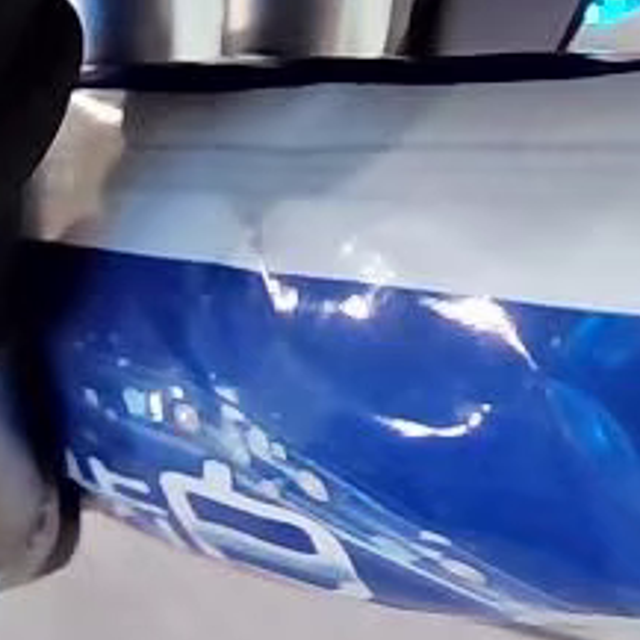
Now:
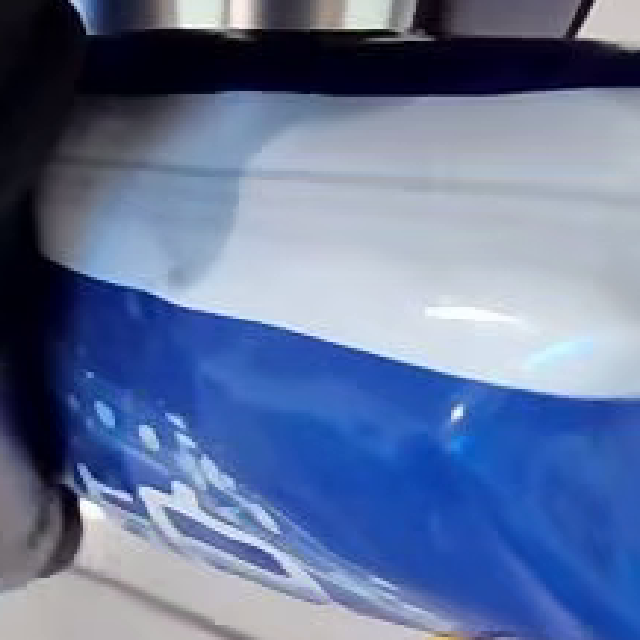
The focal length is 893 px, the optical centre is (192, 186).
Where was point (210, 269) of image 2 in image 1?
moved
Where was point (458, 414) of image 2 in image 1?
moved
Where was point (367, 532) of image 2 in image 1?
on the gripper
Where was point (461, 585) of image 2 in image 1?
on the gripper
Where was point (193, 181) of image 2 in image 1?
moved
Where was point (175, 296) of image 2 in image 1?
moved
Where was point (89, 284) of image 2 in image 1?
moved
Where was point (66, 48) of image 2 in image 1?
on the gripper
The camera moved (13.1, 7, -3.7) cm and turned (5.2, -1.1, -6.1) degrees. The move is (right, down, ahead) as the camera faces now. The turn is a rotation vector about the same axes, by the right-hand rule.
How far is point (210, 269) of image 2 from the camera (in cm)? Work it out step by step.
In image 1: it moved, so can't triangulate
Depth ≈ 7.1 cm
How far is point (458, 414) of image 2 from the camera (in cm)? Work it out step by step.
In image 1: it moved, so can't triangulate
Depth ≈ 6.1 cm
